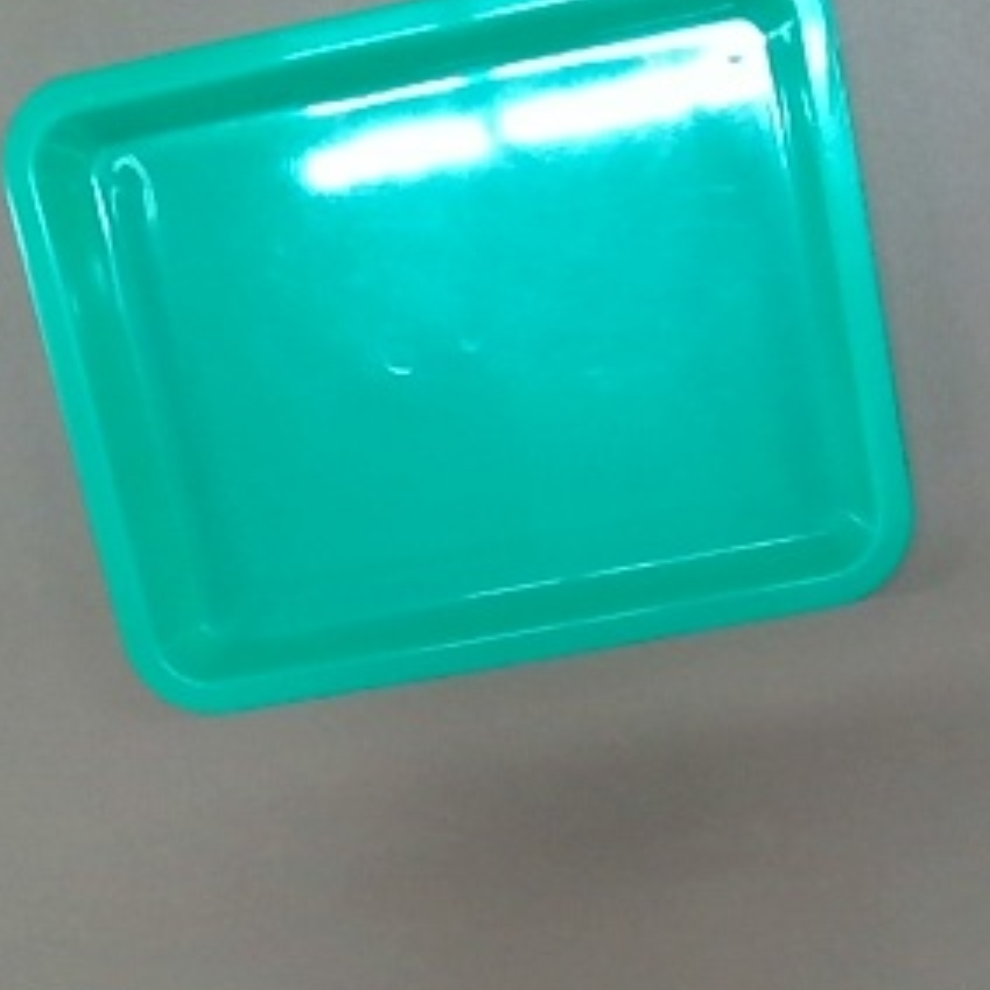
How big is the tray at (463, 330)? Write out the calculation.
True size ≈ 33.2 cm
Edge pixels: (63, 413), (869, 252)
Size in pixels = √((869 - 63)² + (413 - 252)²) = 822 px
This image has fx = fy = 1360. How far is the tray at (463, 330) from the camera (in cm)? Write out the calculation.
Depth = focal length · true size / size in pixels = 1360 · 33.2 / 822 = 54.9 cm
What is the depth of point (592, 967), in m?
0.614
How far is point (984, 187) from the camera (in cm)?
55.0
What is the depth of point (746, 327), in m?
0.563
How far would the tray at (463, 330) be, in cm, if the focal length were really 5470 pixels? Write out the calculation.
Depth = focal length · true size / size in pixels = 5470 · 33.2 / 822 = 220.9 cm
